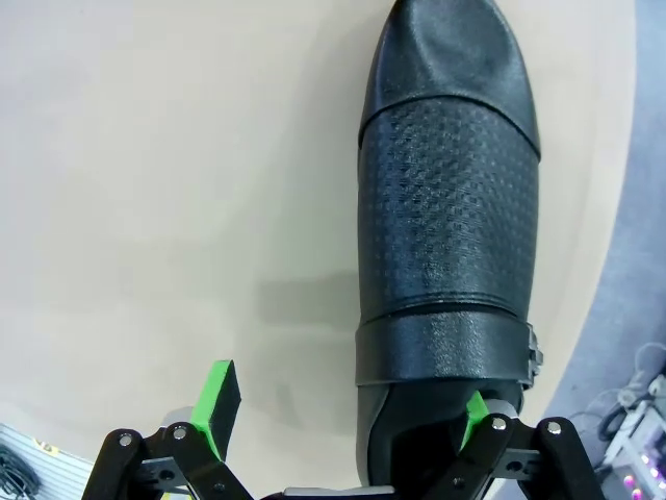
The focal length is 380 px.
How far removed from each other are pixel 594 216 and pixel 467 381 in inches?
5.75

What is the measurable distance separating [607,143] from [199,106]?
22.0 cm

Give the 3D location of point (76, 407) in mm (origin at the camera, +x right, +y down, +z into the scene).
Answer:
(-212, 125, 243)

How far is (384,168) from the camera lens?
13.3 cm

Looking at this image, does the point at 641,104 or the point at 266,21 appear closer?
the point at 266,21

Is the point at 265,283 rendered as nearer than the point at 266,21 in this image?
No

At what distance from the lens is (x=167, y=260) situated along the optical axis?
19.5 cm

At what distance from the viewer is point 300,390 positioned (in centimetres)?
22.4

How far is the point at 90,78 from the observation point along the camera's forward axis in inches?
6.27

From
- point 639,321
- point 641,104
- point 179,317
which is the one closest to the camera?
point 179,317

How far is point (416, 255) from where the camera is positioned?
0.406 feet

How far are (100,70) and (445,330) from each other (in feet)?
0.676

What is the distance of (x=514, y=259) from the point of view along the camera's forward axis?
0.425 ft

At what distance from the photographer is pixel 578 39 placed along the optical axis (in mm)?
149

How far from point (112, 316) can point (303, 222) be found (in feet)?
0.451

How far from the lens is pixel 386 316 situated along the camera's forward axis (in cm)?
12.7

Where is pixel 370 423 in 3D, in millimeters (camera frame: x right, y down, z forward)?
(13, 59, 124)

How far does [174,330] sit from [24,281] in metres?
0.126

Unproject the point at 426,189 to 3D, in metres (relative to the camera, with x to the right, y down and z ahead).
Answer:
(0.031, -0.023, 0.126)

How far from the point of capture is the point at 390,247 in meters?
0.129

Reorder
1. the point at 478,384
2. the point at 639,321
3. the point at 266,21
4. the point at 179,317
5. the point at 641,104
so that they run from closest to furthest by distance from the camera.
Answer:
1. the point at 478,384
2. the point at 266,21
3. the point at 179,317
4. the point at 641,104
5. the point at 639,321

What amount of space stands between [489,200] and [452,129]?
0.093ft
